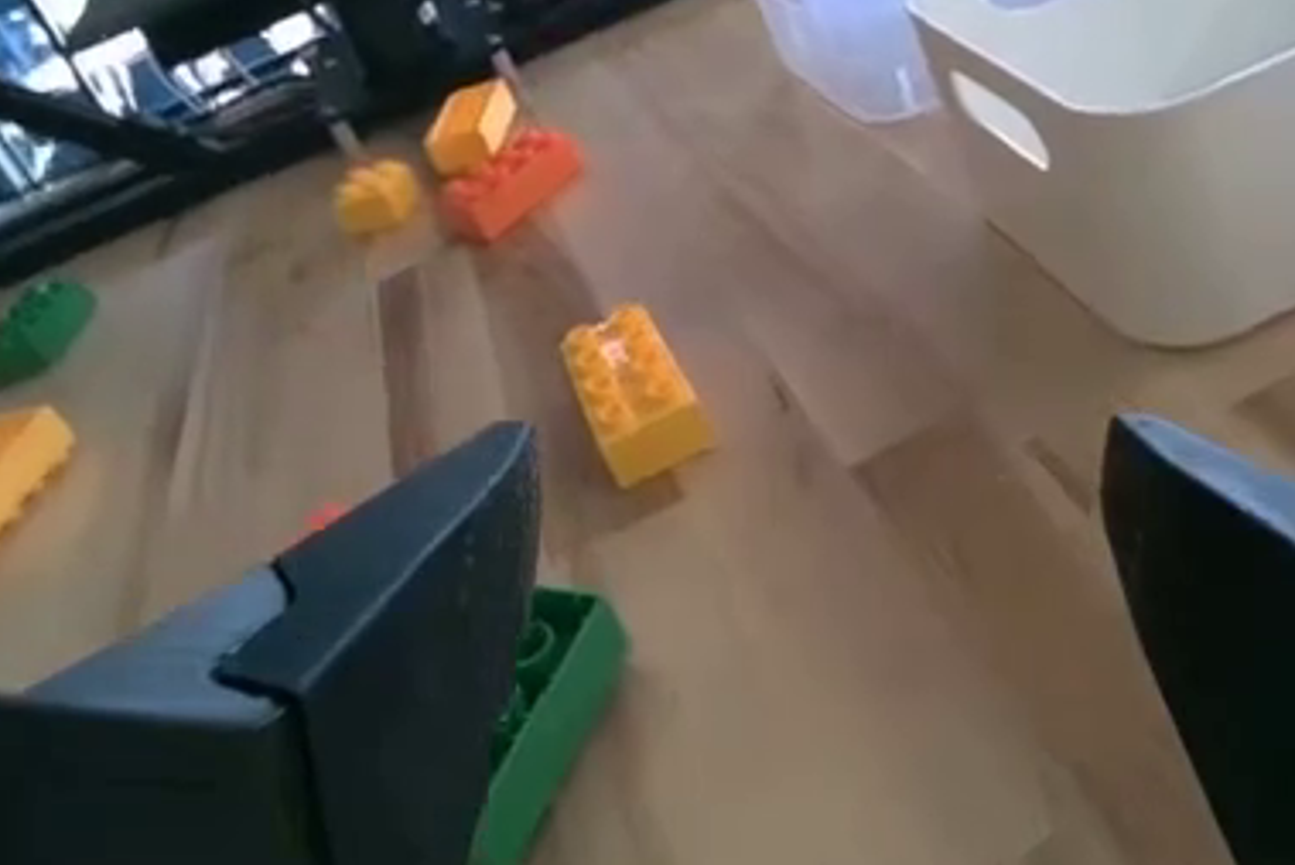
> Someone ordered these by distance from the lens, farthest first: the green block at 42,323, then the orange-yellow block at 626,377. Is that correct or wrong?
correct
> To find the red-orange block at 521,179 in the image after spotting the green block at 42,323, should I look left or right?
right
> Suppose a robot labels objects in order along a horizontal pass, and the green block at 42,323 gets a later label than the orange-yellow block at 626,377. Did it start at the right or left?
right
> Suppose the gripper picks items starting from the bottom of the frame and working up. Which of the orange-yellow block at 626,377 or the red-orange block at 521,179 does it pick second?
the red-orange block
> In a camera coordinate system whose z axis points into the scene, would the green block at 42,323 sit at a higher z than the orange-yellow block at 626,377?
yes
